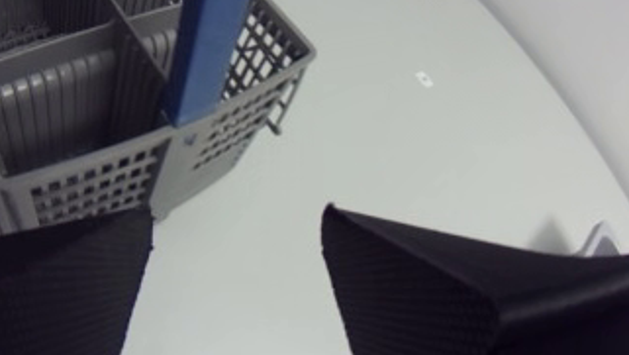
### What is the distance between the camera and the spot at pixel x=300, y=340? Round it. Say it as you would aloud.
ten inches

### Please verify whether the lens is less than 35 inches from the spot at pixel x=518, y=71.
yes

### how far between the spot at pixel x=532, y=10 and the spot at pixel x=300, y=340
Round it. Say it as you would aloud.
twenty-two inches

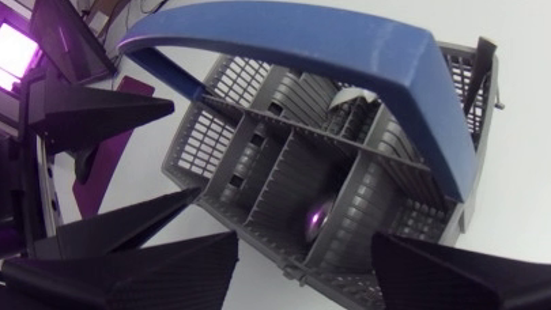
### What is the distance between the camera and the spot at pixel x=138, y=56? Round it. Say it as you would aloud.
eight inches

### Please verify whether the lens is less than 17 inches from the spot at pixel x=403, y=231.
yes

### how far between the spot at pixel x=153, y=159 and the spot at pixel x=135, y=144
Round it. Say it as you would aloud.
four inches

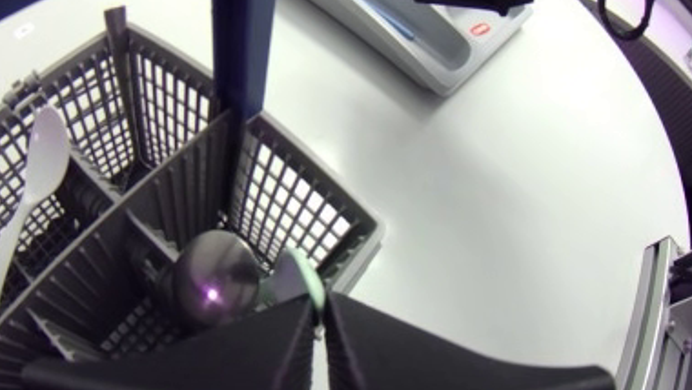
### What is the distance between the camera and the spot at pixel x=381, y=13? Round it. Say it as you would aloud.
sixteen inches

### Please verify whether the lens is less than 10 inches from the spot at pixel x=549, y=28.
no

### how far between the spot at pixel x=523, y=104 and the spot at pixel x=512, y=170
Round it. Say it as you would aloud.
four inches

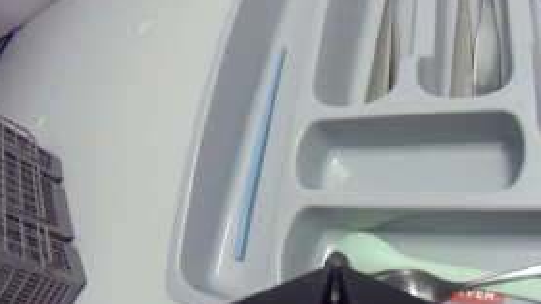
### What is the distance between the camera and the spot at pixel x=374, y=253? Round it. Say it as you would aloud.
nine inches

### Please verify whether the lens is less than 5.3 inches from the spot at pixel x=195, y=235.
no

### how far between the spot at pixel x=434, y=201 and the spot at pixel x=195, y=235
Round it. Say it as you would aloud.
six inches

